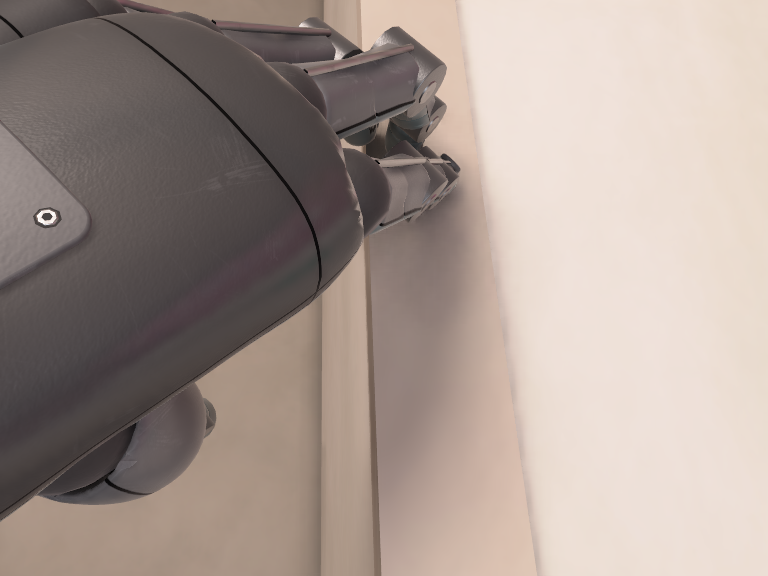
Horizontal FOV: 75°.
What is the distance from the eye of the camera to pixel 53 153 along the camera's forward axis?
0.07 metres

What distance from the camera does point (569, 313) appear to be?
20.4 centimetres

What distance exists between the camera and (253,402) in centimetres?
88.2

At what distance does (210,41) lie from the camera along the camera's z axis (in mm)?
98

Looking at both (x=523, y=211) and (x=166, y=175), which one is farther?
(x=523, y=211)

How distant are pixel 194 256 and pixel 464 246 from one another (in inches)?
5.50

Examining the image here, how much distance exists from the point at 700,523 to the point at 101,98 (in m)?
0.22

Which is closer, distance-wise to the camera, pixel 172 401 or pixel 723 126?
pixel 172 401

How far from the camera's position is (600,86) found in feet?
0.86

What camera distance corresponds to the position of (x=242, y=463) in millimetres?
840

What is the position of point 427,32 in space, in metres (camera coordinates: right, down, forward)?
(0.022, -0.127, 0.248)

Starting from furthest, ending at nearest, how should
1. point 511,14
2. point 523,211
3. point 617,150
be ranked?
point 511,14 → point 617,150 → point 523,211

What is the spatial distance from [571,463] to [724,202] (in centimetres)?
15.7

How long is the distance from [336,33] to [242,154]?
0.09m

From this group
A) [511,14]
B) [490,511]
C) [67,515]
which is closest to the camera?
[490,511]

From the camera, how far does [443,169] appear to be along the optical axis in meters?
0.18

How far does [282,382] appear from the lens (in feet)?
2.97

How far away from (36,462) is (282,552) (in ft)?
2.75

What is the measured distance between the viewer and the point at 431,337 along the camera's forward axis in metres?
0.18

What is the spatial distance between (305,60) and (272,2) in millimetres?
1347

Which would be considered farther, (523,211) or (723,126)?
(723,126)

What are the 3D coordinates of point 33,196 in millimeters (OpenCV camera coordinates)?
(-50, -13, 71)

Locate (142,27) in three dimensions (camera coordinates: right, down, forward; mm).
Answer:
(-46, -49, 95)
